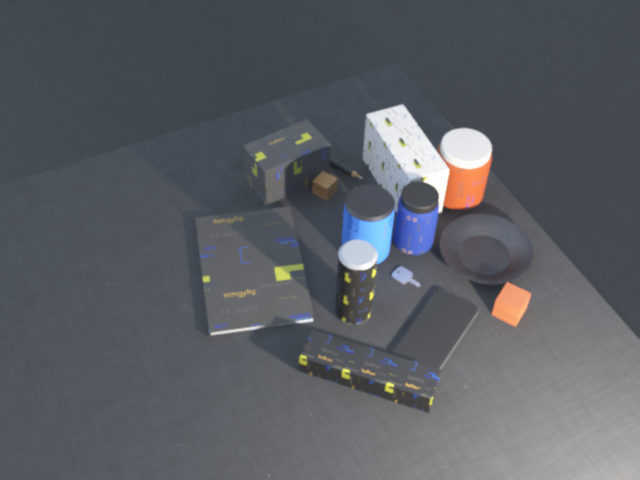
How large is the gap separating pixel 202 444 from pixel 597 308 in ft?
1.99

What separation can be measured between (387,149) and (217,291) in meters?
0.35

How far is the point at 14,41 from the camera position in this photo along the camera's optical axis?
9.014 feet

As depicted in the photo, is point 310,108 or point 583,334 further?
point 310,108

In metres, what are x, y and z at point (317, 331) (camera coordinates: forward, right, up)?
(1.217, -0.003, -0.127)

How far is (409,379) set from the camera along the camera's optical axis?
3.839ft

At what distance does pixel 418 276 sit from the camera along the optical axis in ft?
4.37

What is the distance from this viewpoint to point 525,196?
2.36 meters

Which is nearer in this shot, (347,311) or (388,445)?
(388,445)

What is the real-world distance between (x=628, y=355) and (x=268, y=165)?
0.60m

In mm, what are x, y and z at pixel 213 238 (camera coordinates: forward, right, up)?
(1361, -165, 2)

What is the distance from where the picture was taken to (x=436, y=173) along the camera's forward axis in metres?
1.34

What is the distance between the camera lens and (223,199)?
1429mm

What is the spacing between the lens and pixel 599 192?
237.3 cm

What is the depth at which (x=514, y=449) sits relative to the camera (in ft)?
3.77

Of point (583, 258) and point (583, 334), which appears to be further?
point (583, 258)

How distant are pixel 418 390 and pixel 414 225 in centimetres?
26.3
